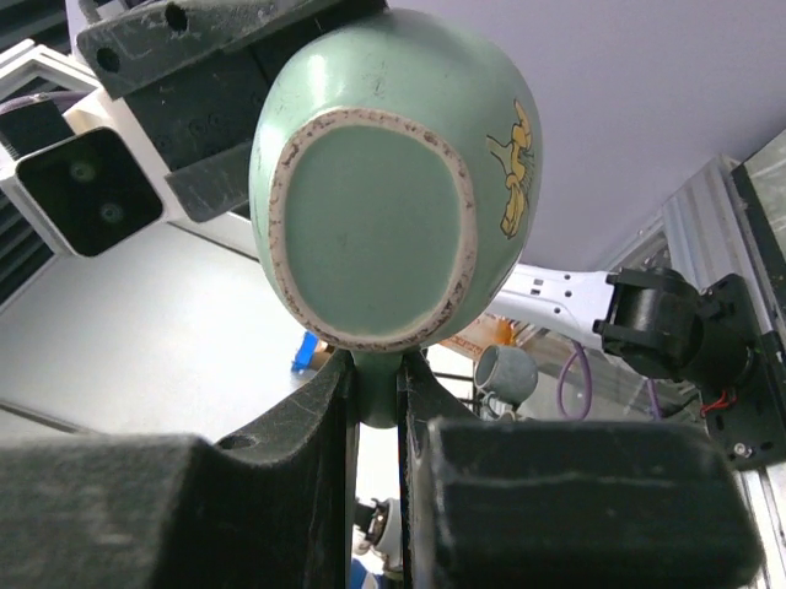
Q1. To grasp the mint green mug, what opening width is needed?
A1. 6.8 cm

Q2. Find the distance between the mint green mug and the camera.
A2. 9.4 cm

